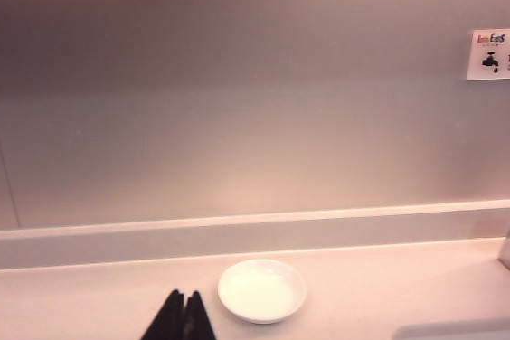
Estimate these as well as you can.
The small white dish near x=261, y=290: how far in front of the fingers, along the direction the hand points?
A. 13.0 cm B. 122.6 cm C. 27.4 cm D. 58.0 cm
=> C
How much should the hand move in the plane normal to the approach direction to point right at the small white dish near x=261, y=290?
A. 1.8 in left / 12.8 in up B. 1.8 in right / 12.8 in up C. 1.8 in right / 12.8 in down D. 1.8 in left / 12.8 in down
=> C
